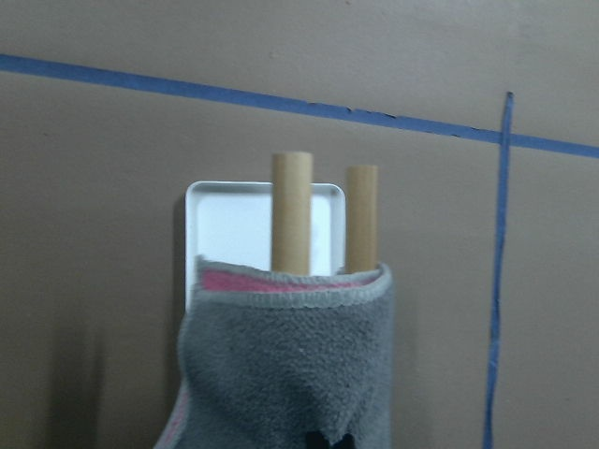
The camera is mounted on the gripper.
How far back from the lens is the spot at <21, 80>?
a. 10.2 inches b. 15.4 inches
a.
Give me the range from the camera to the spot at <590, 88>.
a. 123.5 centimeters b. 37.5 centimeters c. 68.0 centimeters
b.
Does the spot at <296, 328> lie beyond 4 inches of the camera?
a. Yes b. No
a.
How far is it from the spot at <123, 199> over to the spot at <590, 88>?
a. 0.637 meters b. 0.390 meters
b.
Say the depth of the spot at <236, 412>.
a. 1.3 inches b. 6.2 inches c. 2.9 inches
b.
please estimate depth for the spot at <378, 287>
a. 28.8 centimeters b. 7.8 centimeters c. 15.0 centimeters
c.
